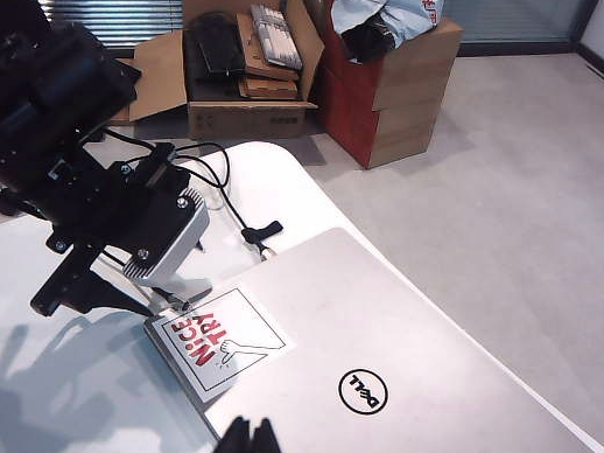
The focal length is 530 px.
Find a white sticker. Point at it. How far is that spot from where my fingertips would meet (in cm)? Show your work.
Where the fingertips would meet: pixel (254, 440), depth ≈ 9.6 cm
White sticker: pixel (229, 335), depth ≈ 45.6 cm
Forward = object depth - fingertip depth = 45.6 - 9.6 = 36.0 cm
Right of the fingertips ≈ -5.6 cm
Down from the fingertips ≈ 5.0 cm
Total distance = √(forward² + right² + down²) = √(36.0² + (-5.6)² + 5.0²) = 36.8 cm
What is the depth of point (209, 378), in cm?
42.6
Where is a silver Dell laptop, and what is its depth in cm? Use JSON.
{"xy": [397, 419], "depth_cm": 41.5}
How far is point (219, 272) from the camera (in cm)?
53.3
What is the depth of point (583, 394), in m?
1.27
